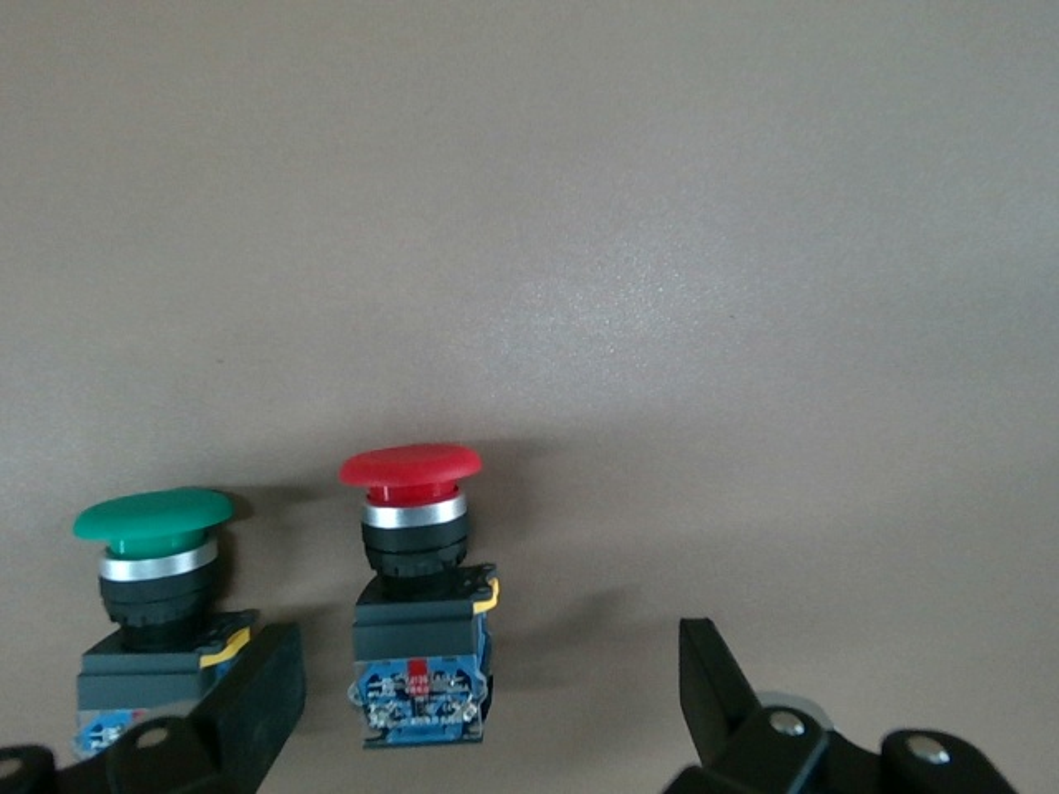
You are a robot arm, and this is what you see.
**real length of the red button seen at 414,475?
(a) 38 millimeters
(b) 26 millimeters
(c) 19 millimeters
(d) 54 millimeters**
(a) 38 millimeters

**What distance is the green-capped button seen at 153,525 from the camera at?
(a) 172 millimeters
(b) 307 millimeters
(c) 96 millimeters**
(a) 172 millimeters

